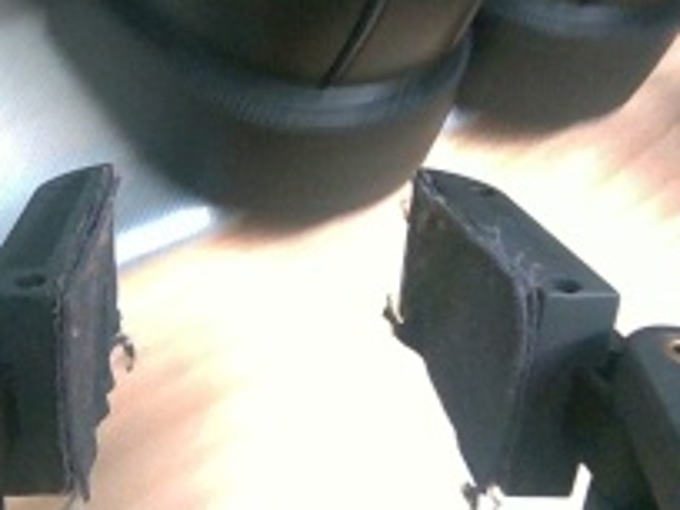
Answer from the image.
The wooden table at x=275, y=418 — depth in cm? Reply in plain English.
The camera is 16.0 centimetres from the wooden table at x=275, y=418.
In terms of distance to the camera, which is greater: the point at x=35, y=158 or the point at x=28, y=485? Reply in plain English.
The point at x=35, y=158 is further away.
What is the distance between the camera and the point at x=548, y=101 in cm? Reply in plain English.
20.9 centimetres or so.
Find the distance between the point at x=628, y=478 and the camera. Answer in cm. Reply in plain English.
Around 7.7 centimetres.
For the point at x=161, y=375 and the point at x=438, y=351, whose distance to the camera is larger? Reply in plain English.
The point at x=161, y=375 is more distant.
If you stretched a string from the point at x=548, y=101 straight to the wooden table at x=275, y=418, how long would it be in cm? Reply in plain English.
It's about 11.5 centimetres.
